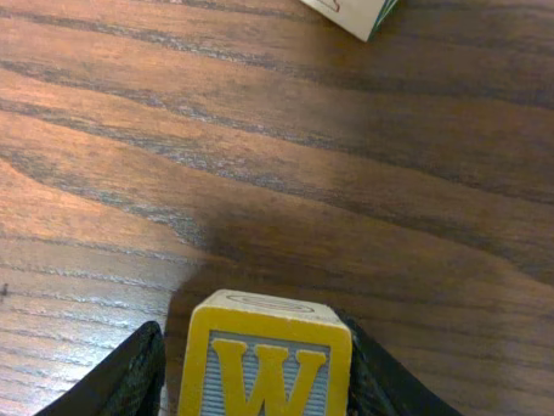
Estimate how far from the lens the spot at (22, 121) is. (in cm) About 10.5 cm
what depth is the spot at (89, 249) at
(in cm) About 10.2 cm
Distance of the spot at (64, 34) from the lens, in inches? About 4.2 in
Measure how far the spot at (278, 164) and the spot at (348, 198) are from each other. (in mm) About 20 mm
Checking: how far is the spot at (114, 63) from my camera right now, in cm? About 10.7 cm
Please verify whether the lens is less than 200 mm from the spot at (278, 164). Yes
